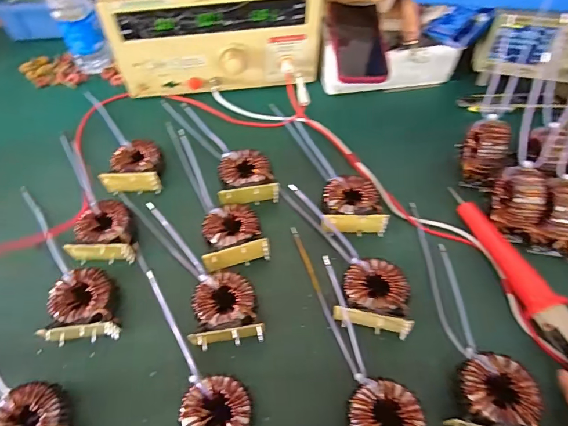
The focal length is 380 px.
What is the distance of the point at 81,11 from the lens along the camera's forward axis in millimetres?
611

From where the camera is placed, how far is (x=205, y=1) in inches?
20.70

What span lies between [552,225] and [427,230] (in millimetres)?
127

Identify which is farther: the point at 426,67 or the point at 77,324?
the point at 426,67

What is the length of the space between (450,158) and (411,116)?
10.0 centimetres

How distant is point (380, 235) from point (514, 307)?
160 millimetres

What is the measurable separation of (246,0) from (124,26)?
18.2cm

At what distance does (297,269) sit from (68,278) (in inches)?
10.53

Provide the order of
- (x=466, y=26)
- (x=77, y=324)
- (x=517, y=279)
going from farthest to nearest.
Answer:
1. (x=466, y=26)
2. (x=517, y=279)
3. (x=77, y=324)

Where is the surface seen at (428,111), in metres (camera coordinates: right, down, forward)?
(0.229, -0.162, 0.632)

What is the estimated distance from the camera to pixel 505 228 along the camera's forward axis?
477mm

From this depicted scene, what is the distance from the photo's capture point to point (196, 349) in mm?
410

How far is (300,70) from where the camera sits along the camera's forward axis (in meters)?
0.620

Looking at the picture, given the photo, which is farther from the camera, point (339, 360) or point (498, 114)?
point (498, 114)

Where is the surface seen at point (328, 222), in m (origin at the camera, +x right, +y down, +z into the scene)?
(0.053, 0.012, 0.467)

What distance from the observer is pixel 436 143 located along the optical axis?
603 millimetres

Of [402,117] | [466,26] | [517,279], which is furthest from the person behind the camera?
[402,117]

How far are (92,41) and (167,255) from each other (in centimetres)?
43.9

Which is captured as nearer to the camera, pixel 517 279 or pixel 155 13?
pixel 517 279

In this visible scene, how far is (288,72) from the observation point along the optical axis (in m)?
0.607

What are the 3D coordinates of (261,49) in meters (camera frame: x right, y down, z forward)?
(-0.035, -0.253, 0.590)

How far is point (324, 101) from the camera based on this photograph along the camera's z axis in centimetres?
64.8

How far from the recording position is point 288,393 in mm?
400
